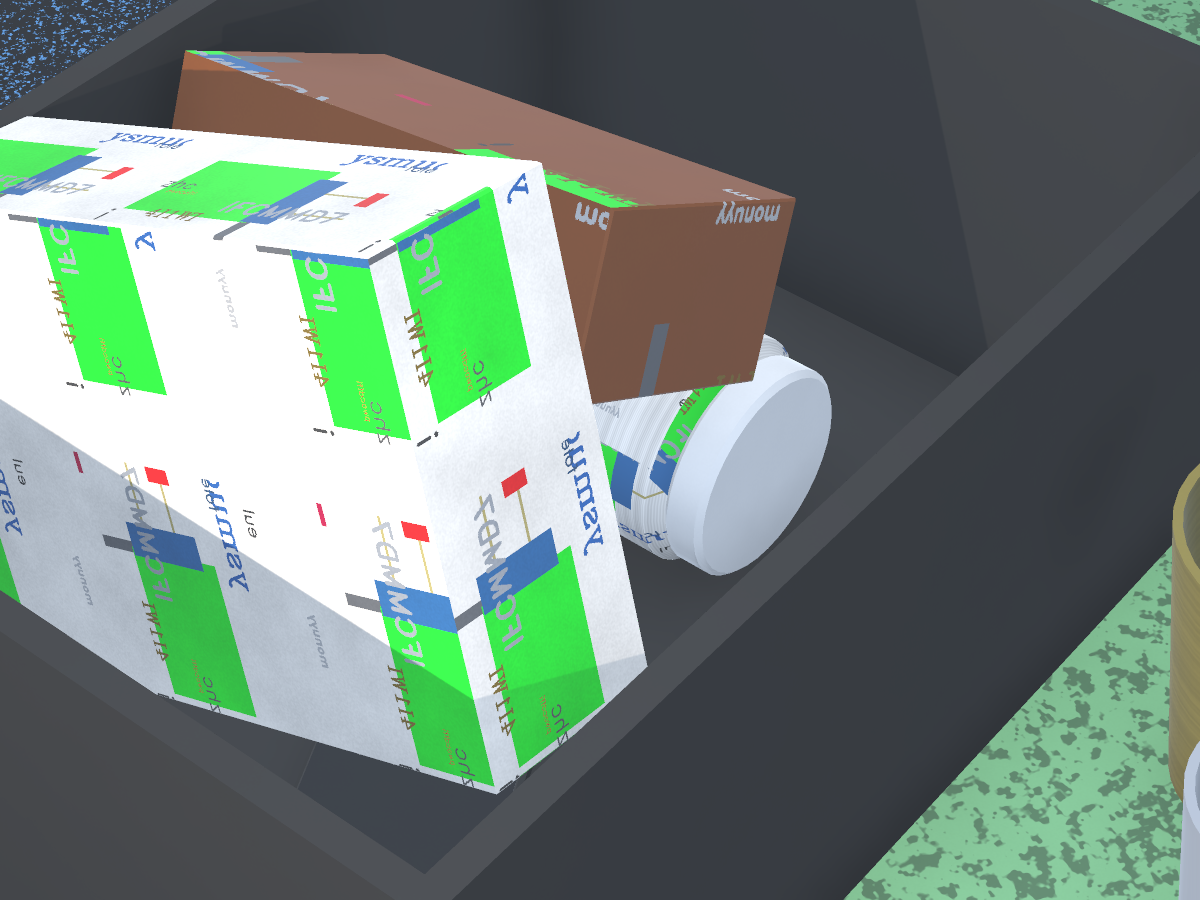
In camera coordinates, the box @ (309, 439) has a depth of 69.6 cm.
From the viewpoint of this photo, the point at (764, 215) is 82.1 cm away.
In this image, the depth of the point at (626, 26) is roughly 100.4 cm.
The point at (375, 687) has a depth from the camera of 72.4 cm.
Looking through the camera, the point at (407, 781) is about 84.4 cm away.
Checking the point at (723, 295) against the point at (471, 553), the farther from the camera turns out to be the point at (723, 295).
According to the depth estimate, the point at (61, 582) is 80.5 cm from the camera.
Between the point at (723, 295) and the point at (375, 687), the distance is 17.2 cm.
